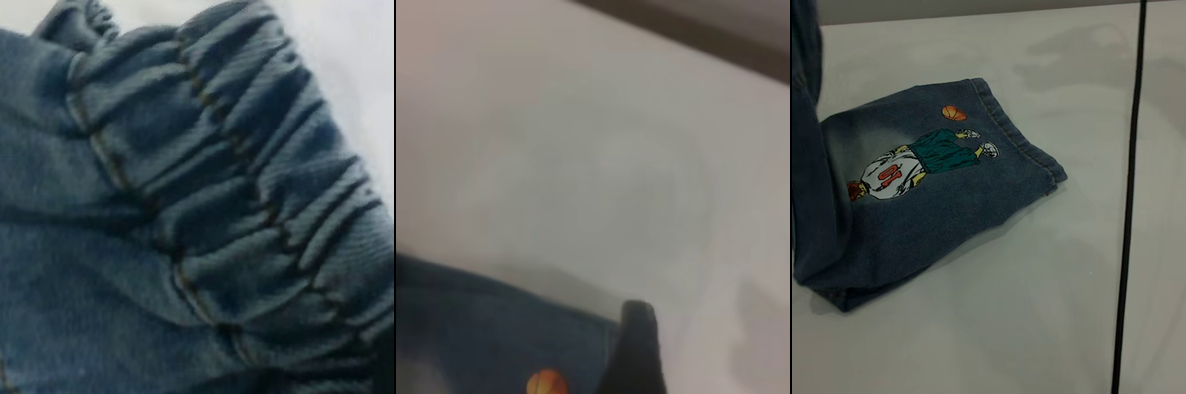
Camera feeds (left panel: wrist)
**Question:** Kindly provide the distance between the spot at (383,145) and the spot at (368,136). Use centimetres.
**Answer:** 1.8

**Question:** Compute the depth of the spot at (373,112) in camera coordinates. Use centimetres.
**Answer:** 56.4

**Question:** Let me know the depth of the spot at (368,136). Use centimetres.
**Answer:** 55.2

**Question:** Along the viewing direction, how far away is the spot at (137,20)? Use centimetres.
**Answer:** 43.3

